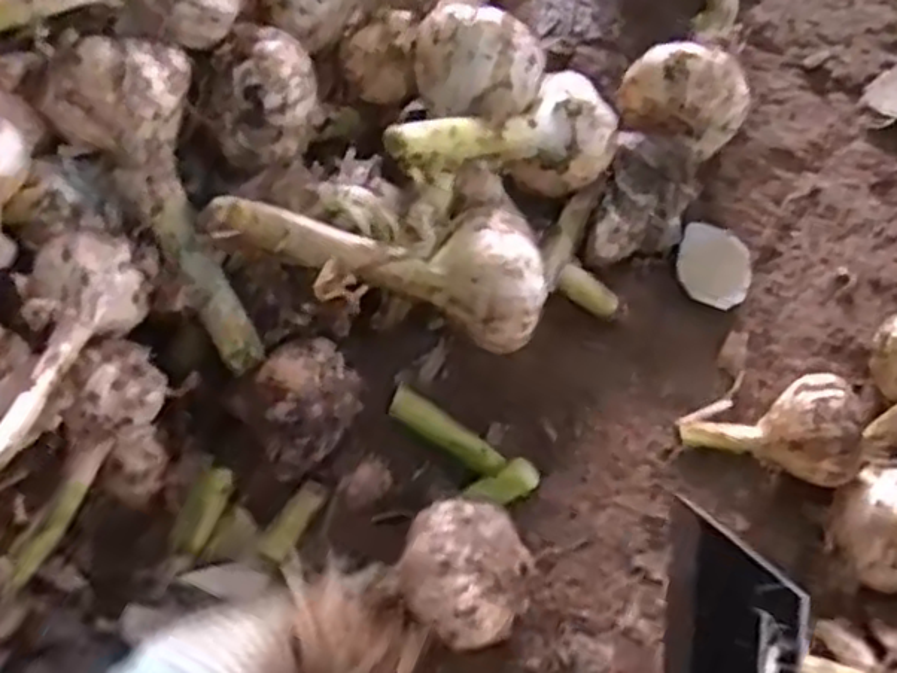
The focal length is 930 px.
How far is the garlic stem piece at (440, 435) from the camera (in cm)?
41.4
